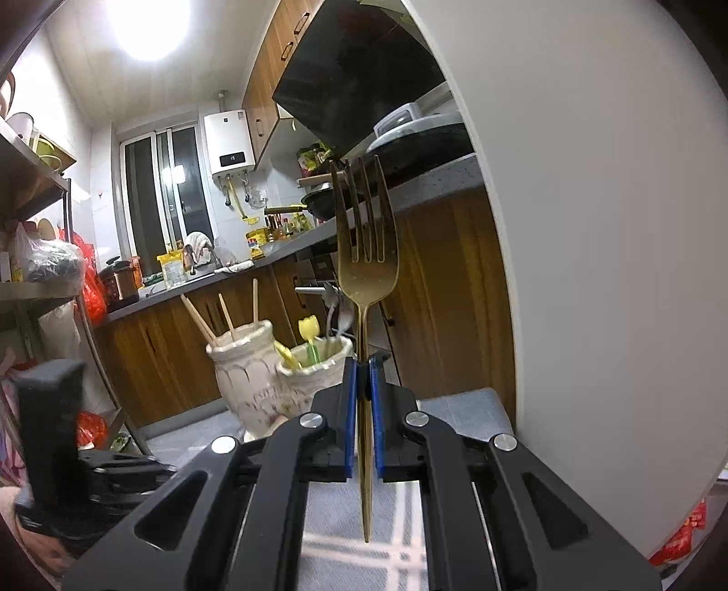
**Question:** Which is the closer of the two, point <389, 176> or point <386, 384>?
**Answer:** point <386, 384>

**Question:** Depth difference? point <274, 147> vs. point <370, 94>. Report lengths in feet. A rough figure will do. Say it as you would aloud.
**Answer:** two feet

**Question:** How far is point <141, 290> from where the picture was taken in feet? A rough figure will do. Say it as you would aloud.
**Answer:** five feet

